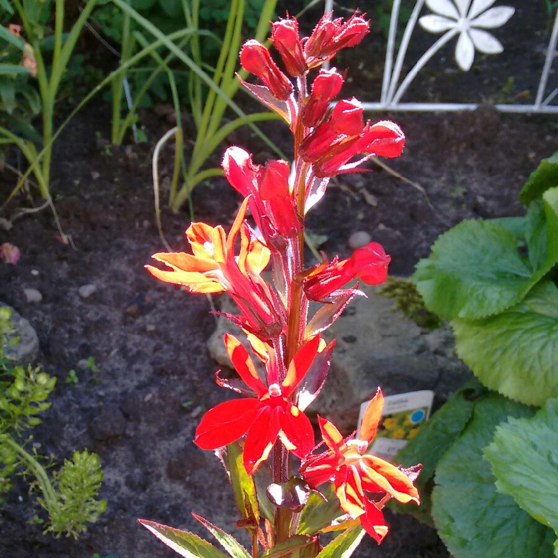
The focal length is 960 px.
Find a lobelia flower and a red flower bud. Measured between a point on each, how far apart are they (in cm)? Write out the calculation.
Lobelia flower: at (359, 472), depth ≈ 35.7 cm
Red flower bud: at (333, 38), depth ≈ 34.1 cm
Difference across the image ≈ 15.8 cm
Depth difference = 35.7 - 34.1 = 1.6 cm
Total distance = sqrt(difference across the image^2 + depth difference^2) = sqrt(15.8^2 + 1.6^2) = 15.9 cm
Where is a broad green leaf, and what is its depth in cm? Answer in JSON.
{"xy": [436, 444], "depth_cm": 59.8}
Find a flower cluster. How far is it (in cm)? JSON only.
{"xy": [292, 281], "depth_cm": 35.5}
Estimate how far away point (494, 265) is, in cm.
63.3
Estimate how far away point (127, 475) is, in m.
0.615
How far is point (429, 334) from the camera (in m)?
0.684
